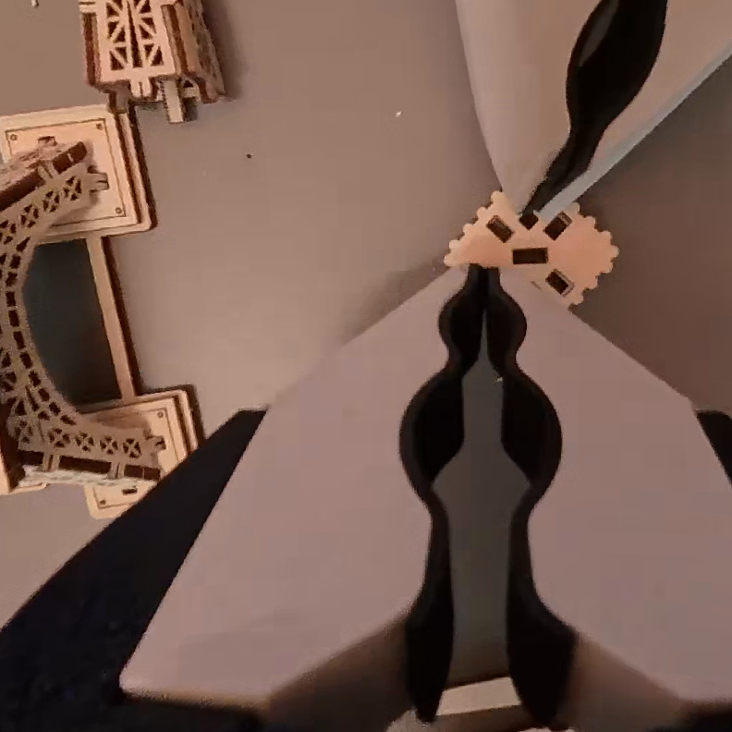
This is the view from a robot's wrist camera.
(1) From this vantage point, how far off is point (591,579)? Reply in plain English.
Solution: The camera is 7.2 centimeters from point (591,579).
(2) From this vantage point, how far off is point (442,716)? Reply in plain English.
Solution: The camera is 17.7 centimeters from point (442,716).
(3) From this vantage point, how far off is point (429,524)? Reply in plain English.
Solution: The camera is 8.1 centimeters from point (429,524).
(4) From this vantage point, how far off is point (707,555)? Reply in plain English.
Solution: The camera is 7.3 centimeters from point (707,555).
